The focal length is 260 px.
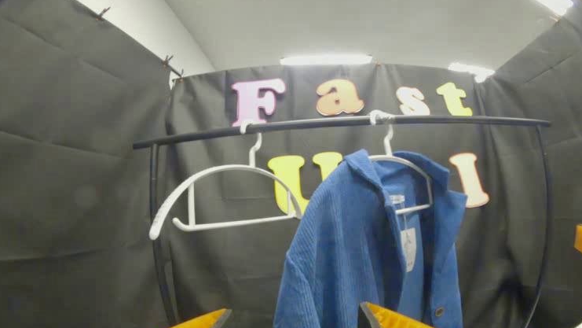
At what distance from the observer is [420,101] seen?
1342 millimetres

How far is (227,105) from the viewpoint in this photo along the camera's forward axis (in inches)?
52.69

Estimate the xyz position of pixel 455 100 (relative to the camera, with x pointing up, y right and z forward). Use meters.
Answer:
(0.494, 1.071, 1.339)

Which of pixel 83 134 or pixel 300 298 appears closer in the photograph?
pixel 300 298

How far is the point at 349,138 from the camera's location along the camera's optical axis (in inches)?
48.92

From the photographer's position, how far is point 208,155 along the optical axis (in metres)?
1.21

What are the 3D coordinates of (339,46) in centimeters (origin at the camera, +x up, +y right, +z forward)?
(163.8, 57.9, 270.9)

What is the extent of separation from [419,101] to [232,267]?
4.780ft

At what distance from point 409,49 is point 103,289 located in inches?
139.48

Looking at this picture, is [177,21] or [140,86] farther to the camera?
[177,21]

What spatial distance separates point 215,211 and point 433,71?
5.525ft

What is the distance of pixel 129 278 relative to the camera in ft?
2.49

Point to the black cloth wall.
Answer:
(38,178)

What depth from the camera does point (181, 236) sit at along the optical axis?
103.4cm

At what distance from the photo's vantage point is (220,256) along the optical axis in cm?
101.9

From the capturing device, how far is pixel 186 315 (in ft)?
3.04

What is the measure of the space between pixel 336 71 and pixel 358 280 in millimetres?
1394

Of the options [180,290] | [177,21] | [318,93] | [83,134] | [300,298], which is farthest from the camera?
[177,21]

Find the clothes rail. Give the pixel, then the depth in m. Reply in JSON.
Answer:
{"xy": [345, 121], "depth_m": 0.496}
